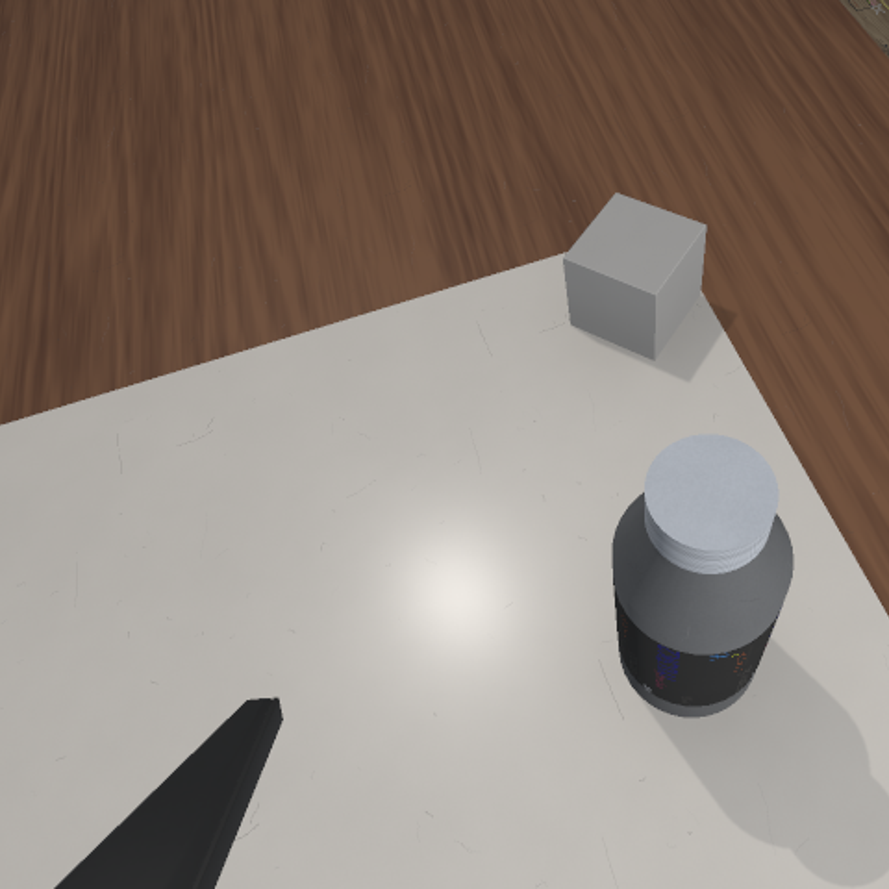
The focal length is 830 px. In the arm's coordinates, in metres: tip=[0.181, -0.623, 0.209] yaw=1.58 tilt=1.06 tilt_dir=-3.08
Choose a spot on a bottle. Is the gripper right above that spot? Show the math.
Bottle: pixel (699, 575)
Spot straight below the gripper: (634, 840)
Error right in the picture ≈ 0.016 m
Error up in the picture ≈ 0.047 m
Picture right, in the arm's axes = (cos(yaw), sin(yaw)) = (cos(1.58), sin(1.58)) = (-0.009, 1.000)
Picture up, in the arm's axes = (-sin(yaw), cos(yaw)) = (-1.000, -0.009)
Move = error right * picture right + error up * picture up = 0.016 * (-0.009, 1.000) + 0.047 * (-1.000, -0.009) = (-0.047, 0.016) m
Goal = tip + move = (0.181, -0.623) + (-0.047, 0.016) = (0.134, -0.607) m
Distance to move = sqrt((-0.047)^2 + 0.016^2) = 0.050 m
Lined up (within 0.02 m)? 0.050 >= 0.02, so no
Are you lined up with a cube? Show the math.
Cube: pixel (634, 275)
Spot straight below the gripper: (634, 840)
Error right in the picture ≈ 0.003 m
Error up in the picture ≈ 0.194 m
Picture right, in the arm's axes = (cos(yaw), sin(yaw)) = (cos(1.58), sin(1.58)) = (-0.009, 1.000)
Picture up, in the arm's axes = (-sin(yaw), cos(yaw)) = (-1.000, -0.009)
Move = error right * picture right + error up * picture up = 0.003 * (-0.009, 1.000) + 0.194 * (-1.000, -0.009) = (-0.194, 0.001) m
Goal = tip + move = (0.181, -0.623) + (-0.194, 0.001) = (-0.013, -0.622) m
Distance to move = sqrt((-0.194)^2 + 0.001^2) = 0.194 m
Lined up (within 0.02 m)? 0.194 >= 0.02, so no
